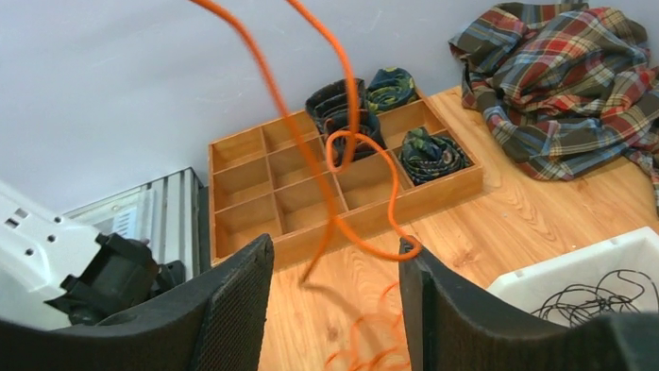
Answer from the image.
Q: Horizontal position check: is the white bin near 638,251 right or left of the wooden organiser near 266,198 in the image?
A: Right.
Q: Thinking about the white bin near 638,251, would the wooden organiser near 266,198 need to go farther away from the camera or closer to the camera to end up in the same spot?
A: Closer.
